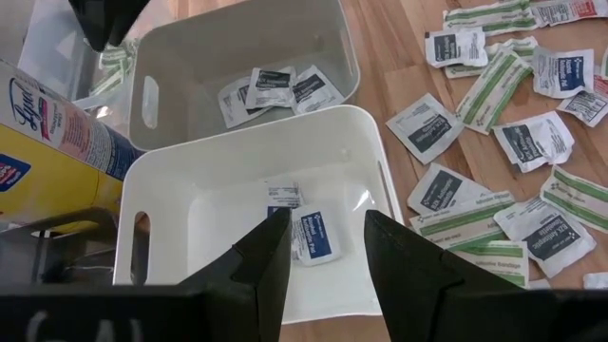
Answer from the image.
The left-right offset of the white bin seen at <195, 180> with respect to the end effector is 0.113 metres left.
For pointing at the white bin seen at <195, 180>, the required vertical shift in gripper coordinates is down.
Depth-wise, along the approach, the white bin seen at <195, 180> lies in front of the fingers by 0.168 metres.
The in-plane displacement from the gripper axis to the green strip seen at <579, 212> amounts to 0.198 metres right and 0.051 metres down.
